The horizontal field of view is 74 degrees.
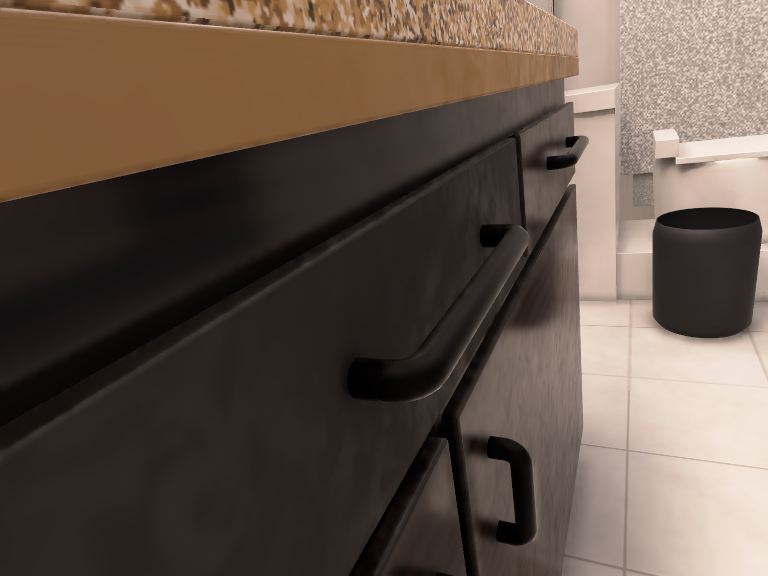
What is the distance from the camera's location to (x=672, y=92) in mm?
2067

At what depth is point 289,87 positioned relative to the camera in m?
0.151

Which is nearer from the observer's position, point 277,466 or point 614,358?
point 277,466

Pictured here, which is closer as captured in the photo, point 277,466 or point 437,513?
point 277,466

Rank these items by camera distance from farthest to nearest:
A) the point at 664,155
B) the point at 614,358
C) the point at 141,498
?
1. the point at 664,155
2. the point at 614,358
3. the point at 141,498

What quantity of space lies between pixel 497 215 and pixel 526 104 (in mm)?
249

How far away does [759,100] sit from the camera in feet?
6.436

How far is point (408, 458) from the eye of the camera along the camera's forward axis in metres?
0.243

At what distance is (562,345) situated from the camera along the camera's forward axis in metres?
0.759

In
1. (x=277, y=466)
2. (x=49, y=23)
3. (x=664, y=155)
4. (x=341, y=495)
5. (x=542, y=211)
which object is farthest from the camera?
(x=664, y=155)

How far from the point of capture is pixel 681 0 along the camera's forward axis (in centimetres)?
194.8

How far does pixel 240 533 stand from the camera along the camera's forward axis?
0.139m

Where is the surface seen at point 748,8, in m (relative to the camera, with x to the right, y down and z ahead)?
(1.345, -1.032, 1.876)

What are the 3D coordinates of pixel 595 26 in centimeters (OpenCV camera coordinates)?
(95.4, -118.0, 229.4)

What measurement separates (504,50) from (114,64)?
1.199ft

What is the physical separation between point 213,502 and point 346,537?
0.255ft

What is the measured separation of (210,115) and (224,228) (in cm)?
4.0

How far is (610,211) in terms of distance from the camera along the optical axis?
5.782ft

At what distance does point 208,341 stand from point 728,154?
1919mm

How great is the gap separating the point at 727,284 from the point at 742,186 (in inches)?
15.65

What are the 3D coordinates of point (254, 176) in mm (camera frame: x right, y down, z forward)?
(-43, -37, 167)

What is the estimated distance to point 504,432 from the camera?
42.3 centimetres

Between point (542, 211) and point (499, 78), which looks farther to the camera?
point (542, 211)
